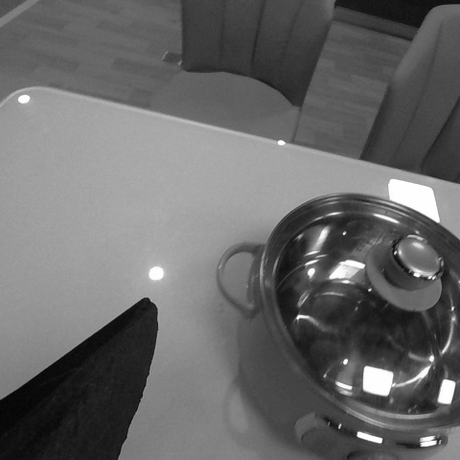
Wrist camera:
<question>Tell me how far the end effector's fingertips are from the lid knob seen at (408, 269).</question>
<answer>22.3 centimeters</answer>
